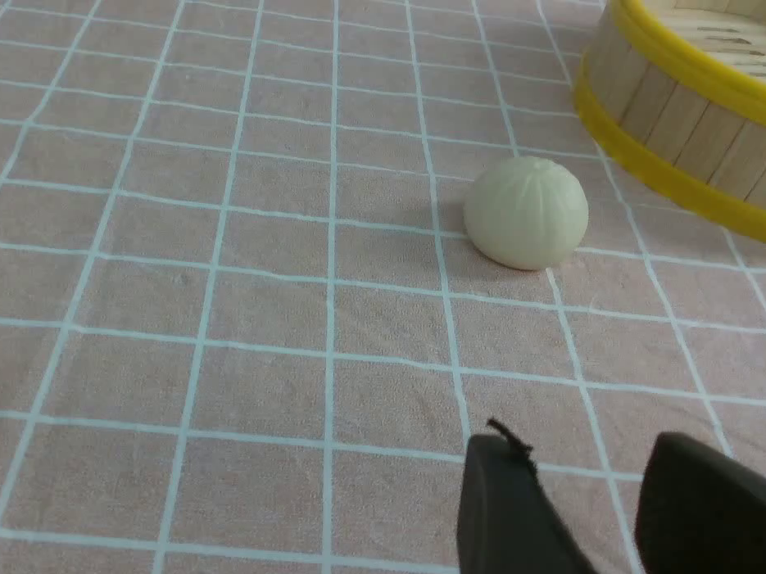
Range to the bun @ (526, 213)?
30.4 centimetres
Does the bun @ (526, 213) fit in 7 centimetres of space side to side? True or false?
True
